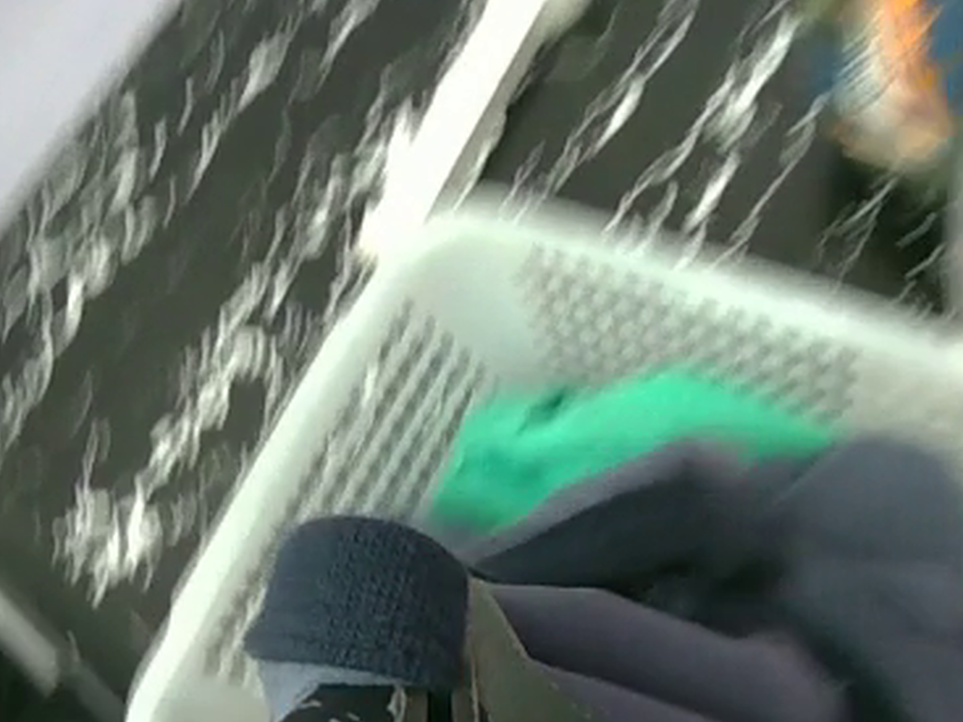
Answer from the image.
### How much space is there between your fingertips and the white basket near (499,300)?
11.9 inches

### How much space is there between your fingertips and the green garment near (528,445)?
9.7 inches

